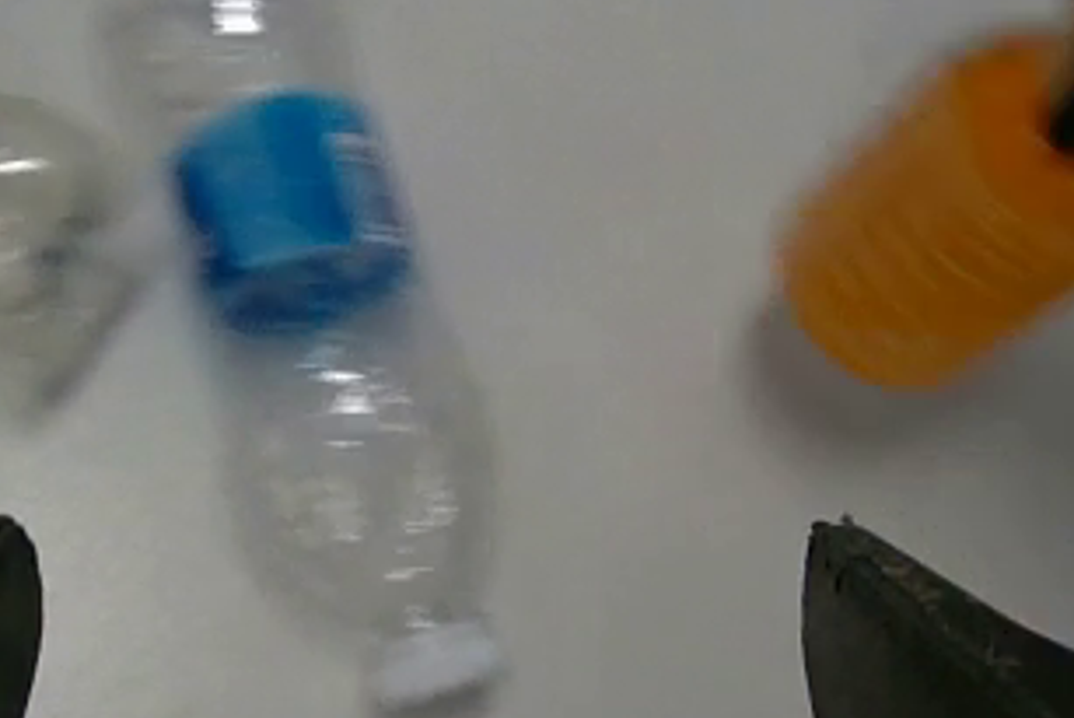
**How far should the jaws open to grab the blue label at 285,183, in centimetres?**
5.0 cm

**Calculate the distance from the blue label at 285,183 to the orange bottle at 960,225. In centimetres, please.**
15.6 cm

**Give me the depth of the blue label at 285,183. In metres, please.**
0.330 m

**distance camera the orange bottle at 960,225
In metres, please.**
0.308 m

